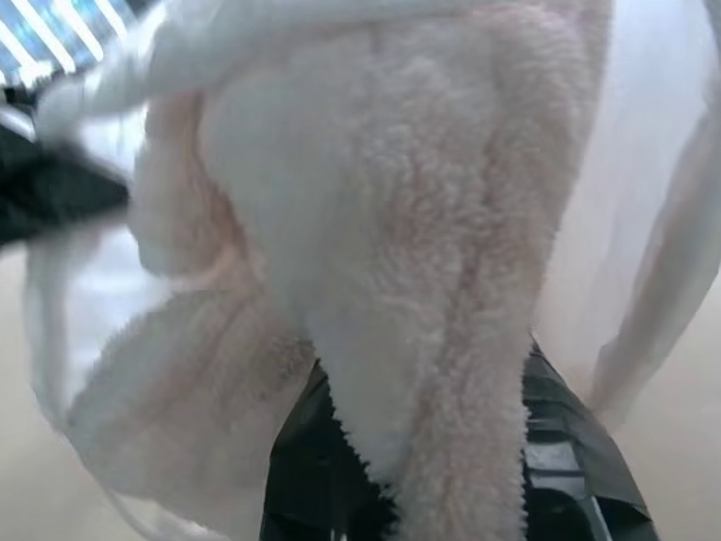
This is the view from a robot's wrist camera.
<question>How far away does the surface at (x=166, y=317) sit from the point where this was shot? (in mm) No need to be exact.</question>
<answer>Around 99 millimetres.</answer>
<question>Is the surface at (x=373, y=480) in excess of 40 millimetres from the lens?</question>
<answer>Yep.</answer>
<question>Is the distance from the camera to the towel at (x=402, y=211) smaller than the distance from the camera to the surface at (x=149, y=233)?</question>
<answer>Yep.</answer>
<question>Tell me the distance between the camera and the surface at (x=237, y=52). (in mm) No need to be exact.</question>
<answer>Around 68 millimetres.</answer>
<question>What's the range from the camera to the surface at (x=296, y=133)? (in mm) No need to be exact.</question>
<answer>Around 61 millimetres.</answer>
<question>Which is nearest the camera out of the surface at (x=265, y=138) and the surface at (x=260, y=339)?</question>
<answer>The surface at (x=265, y=138).</answer>
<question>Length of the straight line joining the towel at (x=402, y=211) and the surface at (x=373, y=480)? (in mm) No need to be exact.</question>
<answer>Around 27 millimetres.</answer>
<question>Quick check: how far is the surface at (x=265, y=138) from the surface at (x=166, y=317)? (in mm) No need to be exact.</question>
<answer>Around 49 millimetres.</answer>
